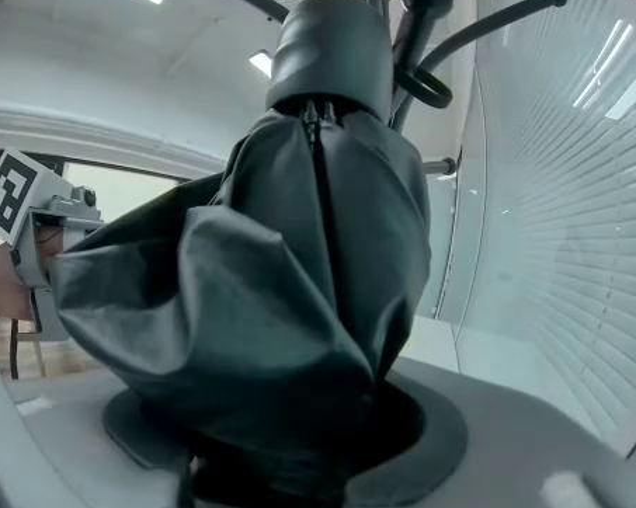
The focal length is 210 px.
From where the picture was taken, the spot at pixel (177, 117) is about seven feet away.
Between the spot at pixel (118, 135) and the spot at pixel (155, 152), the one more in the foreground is the spot at pixel (118, 135).
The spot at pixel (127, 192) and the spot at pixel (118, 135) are three feet apart.
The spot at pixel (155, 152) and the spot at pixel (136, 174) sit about two feet from each other.
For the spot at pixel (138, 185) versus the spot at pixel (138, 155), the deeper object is the spot at pixel (138, 185).
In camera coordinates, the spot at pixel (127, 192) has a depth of eight feet.
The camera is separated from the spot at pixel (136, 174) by eight feet.
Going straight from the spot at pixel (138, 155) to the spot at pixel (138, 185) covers two feet.
